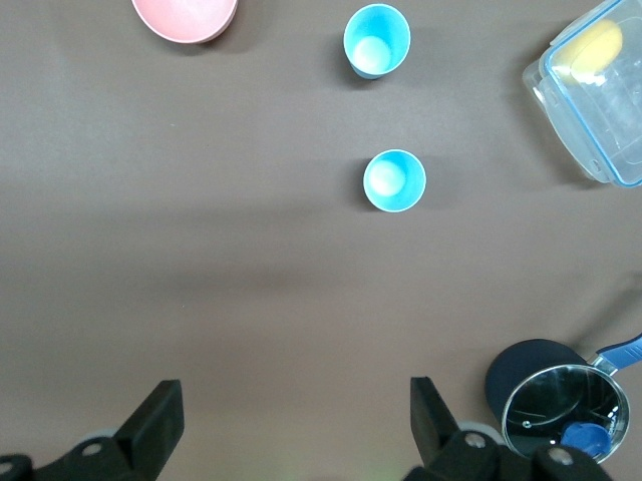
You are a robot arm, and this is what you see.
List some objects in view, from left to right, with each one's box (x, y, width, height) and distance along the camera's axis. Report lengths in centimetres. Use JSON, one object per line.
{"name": "light blue cup", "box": [344, 4, 67, 75], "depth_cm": 52.1}
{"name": "light blue cup", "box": [363, 149, 63, 63], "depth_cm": 54.7}
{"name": "clear plastic container", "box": [524, 0, 118, 187], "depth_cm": 46.3}
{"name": "yellow object", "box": [553, 19, 70, 64], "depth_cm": 45.3}
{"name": "blue lid", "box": [561, 422, 51, 35], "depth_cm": 52.0}

